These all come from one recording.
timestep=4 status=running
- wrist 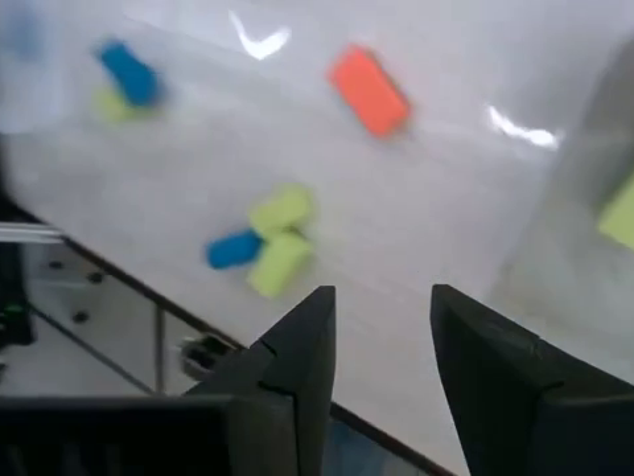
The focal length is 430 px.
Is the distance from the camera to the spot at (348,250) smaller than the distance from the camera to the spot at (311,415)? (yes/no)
no

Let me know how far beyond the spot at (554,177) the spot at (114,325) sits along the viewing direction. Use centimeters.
213.9

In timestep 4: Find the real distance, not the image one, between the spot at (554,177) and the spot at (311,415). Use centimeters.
25.9

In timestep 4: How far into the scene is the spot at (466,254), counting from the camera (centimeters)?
31.7

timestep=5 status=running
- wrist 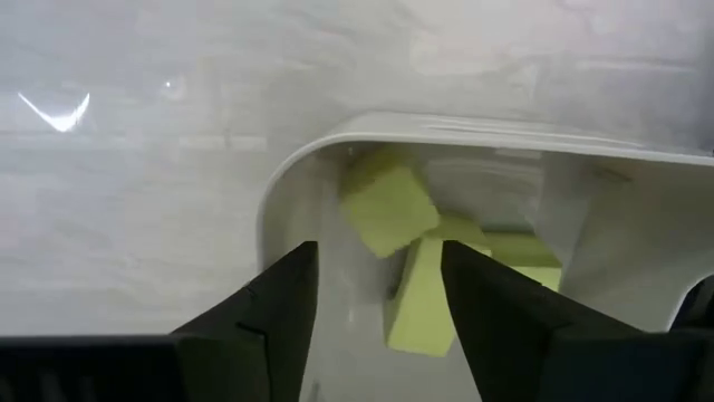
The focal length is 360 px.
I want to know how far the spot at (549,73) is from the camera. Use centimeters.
14.7

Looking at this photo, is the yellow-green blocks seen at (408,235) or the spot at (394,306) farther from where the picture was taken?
spot at (394,306)

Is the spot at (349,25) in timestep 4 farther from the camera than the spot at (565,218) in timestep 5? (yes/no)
yes

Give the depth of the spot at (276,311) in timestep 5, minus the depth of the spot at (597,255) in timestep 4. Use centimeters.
-20.1

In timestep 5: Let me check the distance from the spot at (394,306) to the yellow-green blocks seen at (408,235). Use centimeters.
4.5

